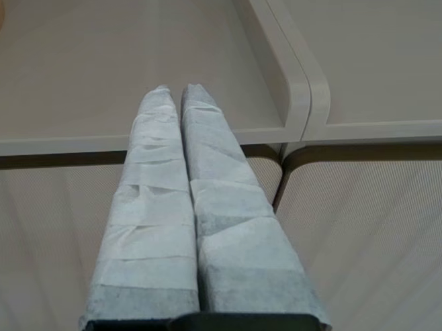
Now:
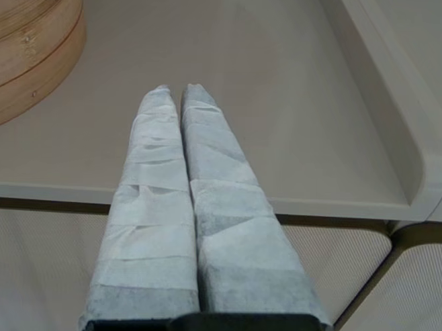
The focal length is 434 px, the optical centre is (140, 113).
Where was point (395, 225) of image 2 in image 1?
[284, 153]
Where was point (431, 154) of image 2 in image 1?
[296, 80]
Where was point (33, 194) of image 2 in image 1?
out of view
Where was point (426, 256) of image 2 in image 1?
[311, 175]
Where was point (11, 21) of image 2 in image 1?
out of view
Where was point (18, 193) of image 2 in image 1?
out of view
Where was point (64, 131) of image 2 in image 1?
out of view
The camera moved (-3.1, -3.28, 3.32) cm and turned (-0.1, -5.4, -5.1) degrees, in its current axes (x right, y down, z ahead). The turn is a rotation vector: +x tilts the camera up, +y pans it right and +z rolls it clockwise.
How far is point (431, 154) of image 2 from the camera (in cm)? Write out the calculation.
In image 1: (296, 80)
Lens distortion: small
Corrected for the turn = (296, 80) rotated by (0.1, 5.4, 5.1) degrees = (346, 94)
Disparity in x = 346 - 431 = -85 px
Pixels from centre = 346 - 140 = 206 px
Depth = (focal length * move right - pixels from centre * move ahead) / disparity = (434 * (-3.1) - 206 * 3.32) / (-85) = (-1345.4 - 683.92) / (-85) = -2029.32 / (-85) = 23.9 cm
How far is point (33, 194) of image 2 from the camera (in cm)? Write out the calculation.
In image 1: out of view, so can't triangulate
Estimated depth ≈ 26.0 cm
